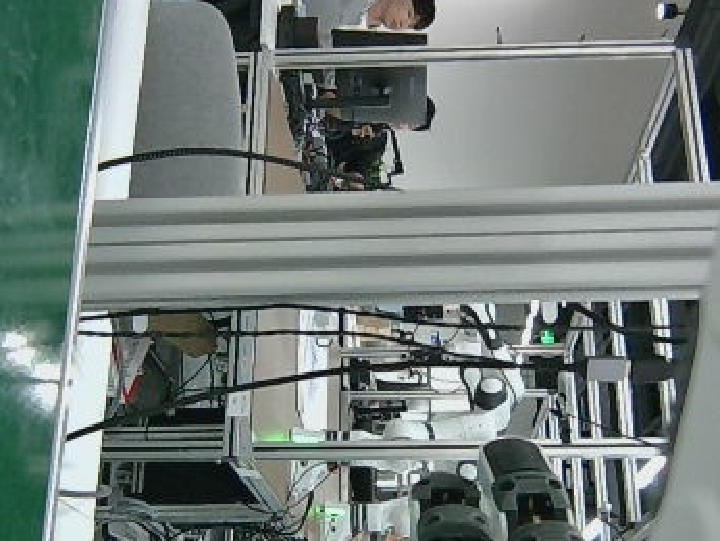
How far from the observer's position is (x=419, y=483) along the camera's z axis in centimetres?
22.4

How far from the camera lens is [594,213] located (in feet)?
1.748

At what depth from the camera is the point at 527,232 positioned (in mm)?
532

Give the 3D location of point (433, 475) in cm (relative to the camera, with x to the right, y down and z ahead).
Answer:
(1.7, 4.8, 22.4)

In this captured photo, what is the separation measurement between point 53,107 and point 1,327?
103mm

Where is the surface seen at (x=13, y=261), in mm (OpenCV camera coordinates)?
(-119, -3, 333)

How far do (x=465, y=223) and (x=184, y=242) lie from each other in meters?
0.154

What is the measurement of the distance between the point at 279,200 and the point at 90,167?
129 millimetres

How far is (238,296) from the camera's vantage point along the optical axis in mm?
539

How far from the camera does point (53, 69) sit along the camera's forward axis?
384 millimetres

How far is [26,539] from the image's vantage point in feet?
1.069

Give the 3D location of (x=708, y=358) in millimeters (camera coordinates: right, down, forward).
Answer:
(26, 6, 70)

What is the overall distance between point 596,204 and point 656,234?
36 mm

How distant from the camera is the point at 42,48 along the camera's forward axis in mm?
374

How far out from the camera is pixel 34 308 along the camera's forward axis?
0.350 metres

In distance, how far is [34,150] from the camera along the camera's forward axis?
1.188ft
